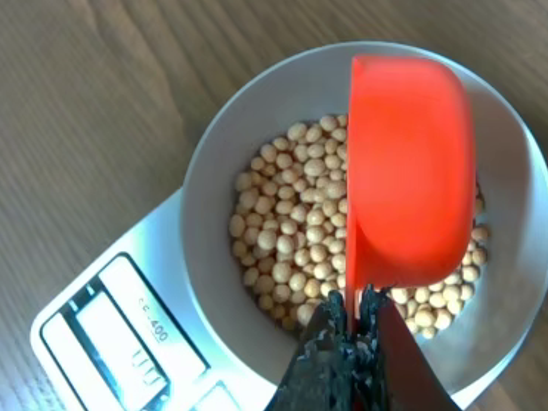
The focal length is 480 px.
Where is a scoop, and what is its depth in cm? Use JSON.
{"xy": [412, 169], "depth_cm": 10.5}
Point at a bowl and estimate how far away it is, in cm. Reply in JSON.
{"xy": [297, 92], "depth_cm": 17.9}
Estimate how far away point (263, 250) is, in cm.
18.0
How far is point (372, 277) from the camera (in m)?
0.106
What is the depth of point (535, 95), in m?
0.249
